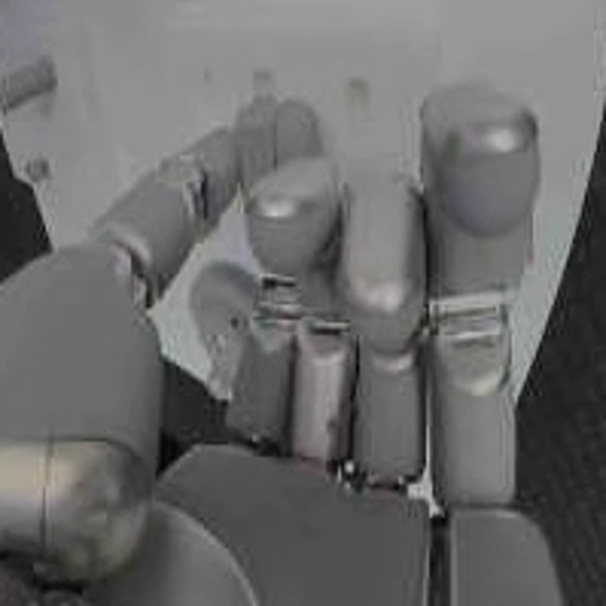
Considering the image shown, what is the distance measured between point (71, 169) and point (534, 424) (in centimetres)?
28.9

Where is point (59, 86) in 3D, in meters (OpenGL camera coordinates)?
(-0.138, 0.098, -0.196)

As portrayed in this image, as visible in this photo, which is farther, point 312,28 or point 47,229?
point 47,229

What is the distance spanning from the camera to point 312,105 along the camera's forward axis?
0.450ft

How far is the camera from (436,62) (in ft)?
0.374

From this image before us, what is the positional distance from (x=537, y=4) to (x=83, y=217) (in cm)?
28.5

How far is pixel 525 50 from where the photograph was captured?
0.346 feet

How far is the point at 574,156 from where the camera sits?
11.4 centimetres

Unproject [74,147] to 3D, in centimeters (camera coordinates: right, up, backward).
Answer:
(-14.0, 7.5, -22.3)

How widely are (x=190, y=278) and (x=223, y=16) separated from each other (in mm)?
131

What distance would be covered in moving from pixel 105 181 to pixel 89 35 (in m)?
0.077

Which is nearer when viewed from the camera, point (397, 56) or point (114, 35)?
point (397, 56)

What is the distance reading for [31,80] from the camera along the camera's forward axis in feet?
0.586

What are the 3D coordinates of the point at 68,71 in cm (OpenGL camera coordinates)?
(-12.6, 10.0, -18.7)

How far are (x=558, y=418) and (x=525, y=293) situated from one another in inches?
2.29

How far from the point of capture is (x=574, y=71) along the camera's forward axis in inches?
4.01

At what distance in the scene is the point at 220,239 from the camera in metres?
0.206

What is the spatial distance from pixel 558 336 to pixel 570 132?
6.7 cm

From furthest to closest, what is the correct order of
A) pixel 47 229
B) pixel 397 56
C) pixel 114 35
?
pixel 47 229, pixel 114 35, pixel 397 56

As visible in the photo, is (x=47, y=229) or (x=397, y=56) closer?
(x=397, y=56)

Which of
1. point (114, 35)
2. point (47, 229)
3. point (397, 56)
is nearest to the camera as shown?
point (397, 56)

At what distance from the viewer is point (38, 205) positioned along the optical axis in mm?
329

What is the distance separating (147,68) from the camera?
173 millimetres
